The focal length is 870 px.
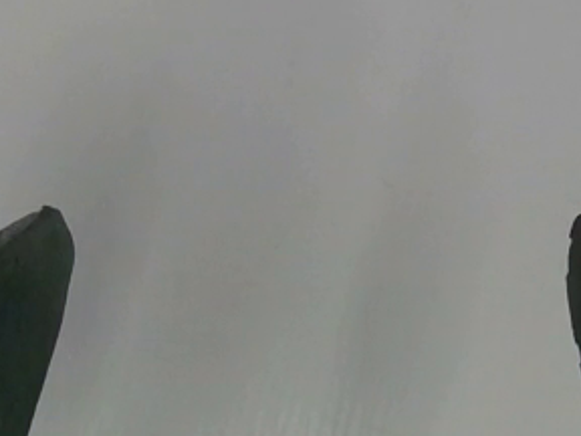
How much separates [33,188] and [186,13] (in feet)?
0.278

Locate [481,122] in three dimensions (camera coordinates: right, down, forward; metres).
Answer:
(0.077, -0.039, 0.349)

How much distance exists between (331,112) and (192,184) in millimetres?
61

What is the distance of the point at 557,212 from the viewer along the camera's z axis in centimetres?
35.2

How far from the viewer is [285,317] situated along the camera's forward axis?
12.31 inches

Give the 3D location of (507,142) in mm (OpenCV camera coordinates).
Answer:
(88, -31, 351)

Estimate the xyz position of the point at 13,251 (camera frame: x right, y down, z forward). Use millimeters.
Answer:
(-39, 4, 125)

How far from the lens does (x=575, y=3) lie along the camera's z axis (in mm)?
372

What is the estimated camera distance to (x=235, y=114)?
31.9 cm

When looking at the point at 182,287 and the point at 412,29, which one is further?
the point at 412,29

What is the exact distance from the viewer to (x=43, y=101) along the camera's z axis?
29.9cm

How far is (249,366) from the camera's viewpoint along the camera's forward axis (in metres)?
0.306

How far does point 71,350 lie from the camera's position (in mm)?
290

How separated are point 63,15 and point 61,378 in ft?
0.407

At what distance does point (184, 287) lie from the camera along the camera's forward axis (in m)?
0.304

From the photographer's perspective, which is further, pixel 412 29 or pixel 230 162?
pixel 412 29

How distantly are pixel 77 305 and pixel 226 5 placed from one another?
12.2 centimetres

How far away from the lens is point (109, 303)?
0.970ft

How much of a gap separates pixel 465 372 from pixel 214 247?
105 millimetres

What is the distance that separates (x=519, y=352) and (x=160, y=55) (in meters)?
0.176
